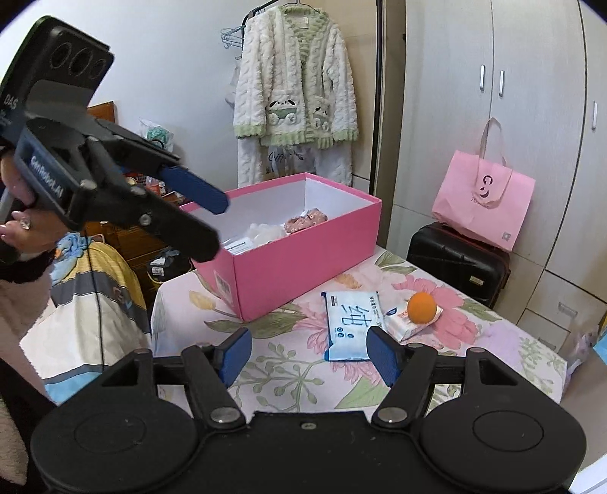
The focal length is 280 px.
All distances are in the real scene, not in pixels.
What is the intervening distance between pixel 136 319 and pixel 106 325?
0.243 metres

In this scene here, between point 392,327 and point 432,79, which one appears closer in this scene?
point 392,327

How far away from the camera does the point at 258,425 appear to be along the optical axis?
0.054m

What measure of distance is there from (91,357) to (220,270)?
53.5cm

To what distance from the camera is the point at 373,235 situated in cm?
49.4

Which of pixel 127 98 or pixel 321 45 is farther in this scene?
pixel 127 98

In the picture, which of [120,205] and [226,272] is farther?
[226,272]

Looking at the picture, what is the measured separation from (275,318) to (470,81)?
3.251 ft

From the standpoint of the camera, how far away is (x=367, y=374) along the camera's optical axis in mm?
311

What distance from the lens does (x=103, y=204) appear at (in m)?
0.091

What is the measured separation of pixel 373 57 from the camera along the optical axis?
98.8 cm

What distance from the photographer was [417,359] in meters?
0.090

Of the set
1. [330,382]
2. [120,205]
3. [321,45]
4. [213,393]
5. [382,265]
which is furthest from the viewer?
[321,45]

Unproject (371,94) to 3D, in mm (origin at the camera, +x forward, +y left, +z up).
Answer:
(1094, -288, 801)

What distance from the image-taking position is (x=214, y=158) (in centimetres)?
154.6

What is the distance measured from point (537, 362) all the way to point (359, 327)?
28.9 cm

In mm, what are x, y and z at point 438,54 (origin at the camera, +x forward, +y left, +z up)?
(722, -475, 783)

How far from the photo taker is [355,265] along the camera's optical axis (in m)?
0.496

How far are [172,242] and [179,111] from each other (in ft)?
5.171

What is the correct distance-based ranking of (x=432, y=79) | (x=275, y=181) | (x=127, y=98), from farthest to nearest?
(x=127, y=98), (x=432, y=79), (x=275, y=181)

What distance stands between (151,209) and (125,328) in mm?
866

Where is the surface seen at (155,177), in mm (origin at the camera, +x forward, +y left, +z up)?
(176, 111, 67)

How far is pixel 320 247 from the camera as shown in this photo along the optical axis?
404mm
